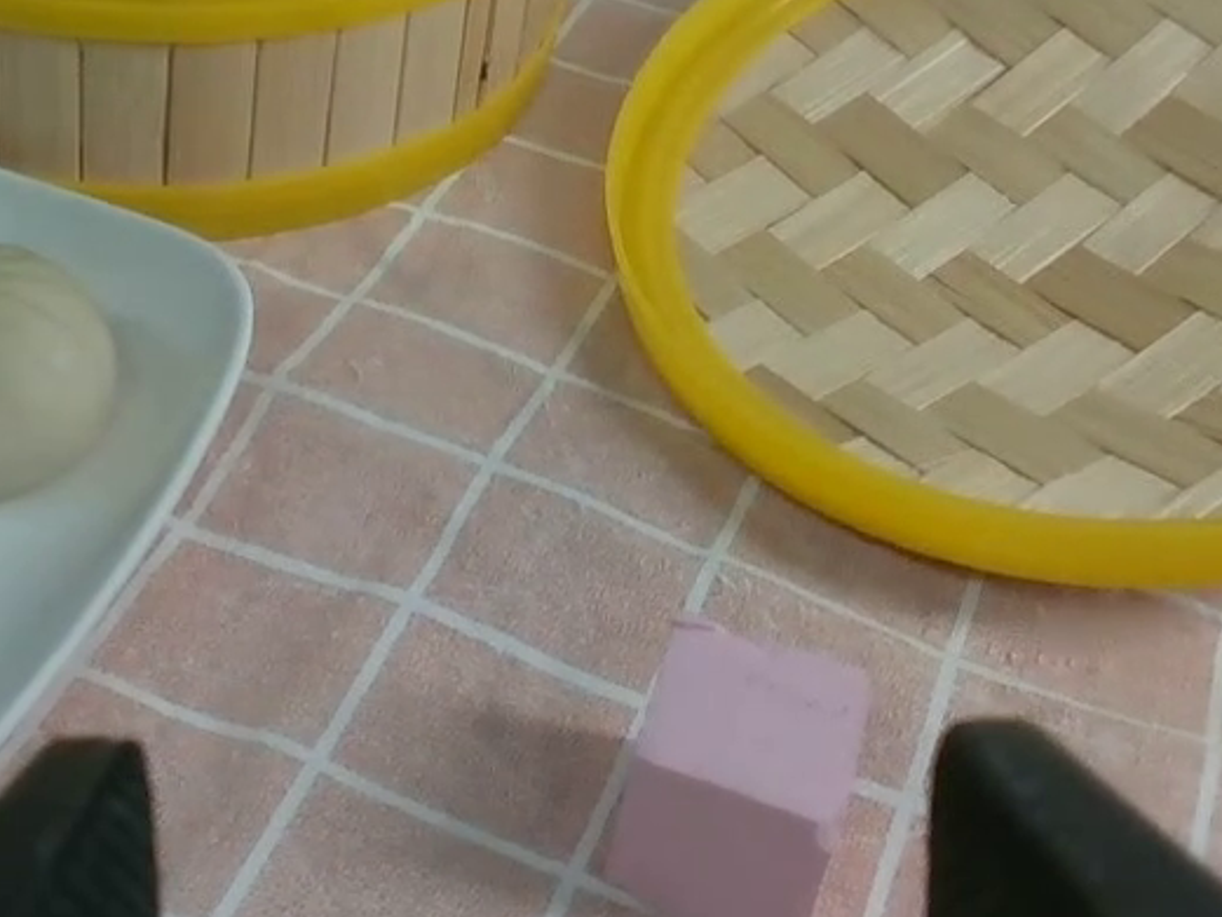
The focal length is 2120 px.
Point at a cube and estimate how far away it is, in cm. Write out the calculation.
Pixel: (747, 746)
Edge pixels: (628, 755), (839, 818)
Size in the image = √((839 - 628)² + (818 - 755)²) = 220 px
True size ≈ 3.4 cm
Depth = focal length × true size / size in the image = 2120 × 3.4 / 220 = 32.8 cm
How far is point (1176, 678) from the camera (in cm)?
40.4
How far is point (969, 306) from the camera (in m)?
0.472
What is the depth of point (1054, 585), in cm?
42.1
